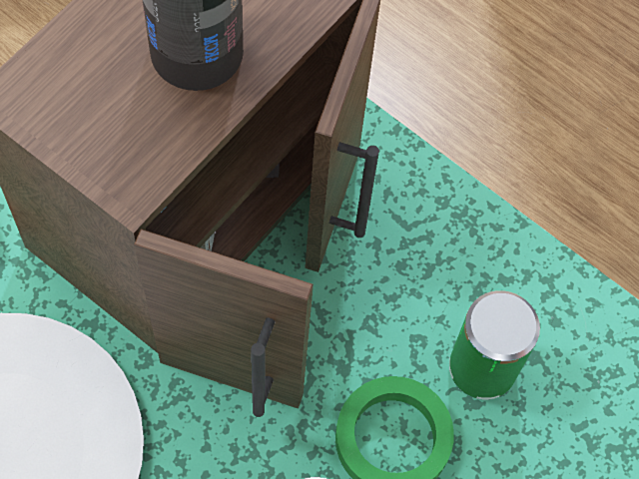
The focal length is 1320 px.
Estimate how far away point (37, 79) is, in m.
1.060
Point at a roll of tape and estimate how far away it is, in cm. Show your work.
Pixel: (404, 394)
Opposite edges: (336, 427), (452, 427)
Apparent size = 452 - 336 = 116 px
Real size ≈ 10.7 cm
Distance = focal length * real size / apparent size = 1320 * 10.7 / 116 = 121.8 cm
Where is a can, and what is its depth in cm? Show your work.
Pixel: (493, 344)
Opposite edges: (462, 329), (525, 361)
Apparent size = sqrt((525 - 462)^2 + (361 - 329)^2) = 71 px
Real size ≈ 6.2 cm
Distance = focal length * real size / apparent size = 1320 * 6.2 / 71 = 115.3 cm
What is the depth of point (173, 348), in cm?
120.5
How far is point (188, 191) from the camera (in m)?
1.174
